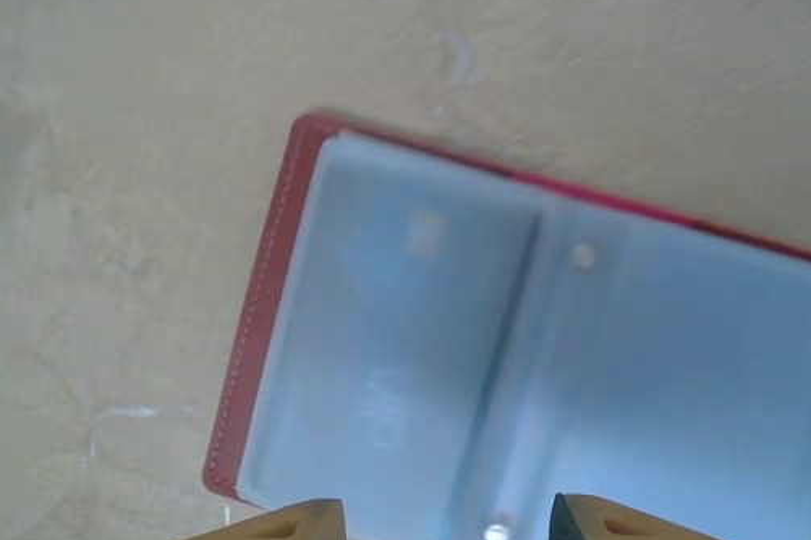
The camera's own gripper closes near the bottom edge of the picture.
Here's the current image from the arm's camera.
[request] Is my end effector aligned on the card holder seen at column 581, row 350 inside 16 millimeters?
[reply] No
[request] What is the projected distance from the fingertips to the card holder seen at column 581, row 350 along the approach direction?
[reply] Estimated 2.5 inches.
